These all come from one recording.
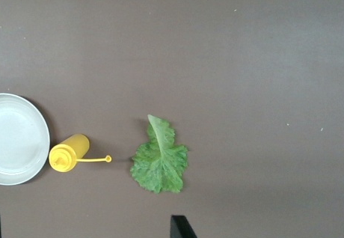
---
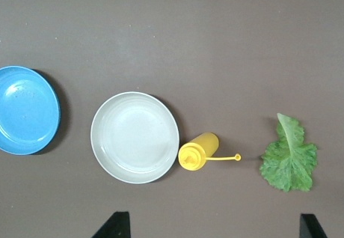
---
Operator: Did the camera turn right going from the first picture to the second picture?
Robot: no
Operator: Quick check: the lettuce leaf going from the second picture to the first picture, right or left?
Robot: left
